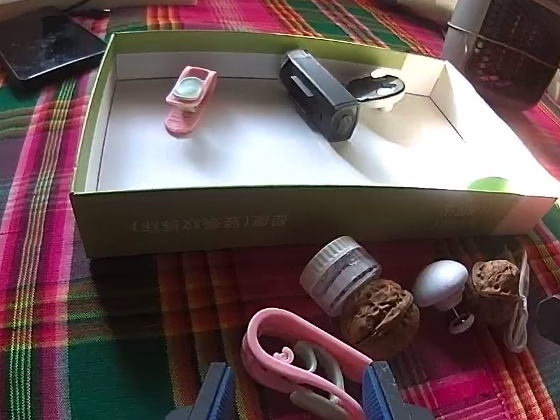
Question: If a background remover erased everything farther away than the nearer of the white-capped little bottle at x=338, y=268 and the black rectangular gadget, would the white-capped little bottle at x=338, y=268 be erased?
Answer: no

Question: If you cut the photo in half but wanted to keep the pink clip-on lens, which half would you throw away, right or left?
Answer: right

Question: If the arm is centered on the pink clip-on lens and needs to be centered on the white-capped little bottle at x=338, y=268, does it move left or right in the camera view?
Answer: right

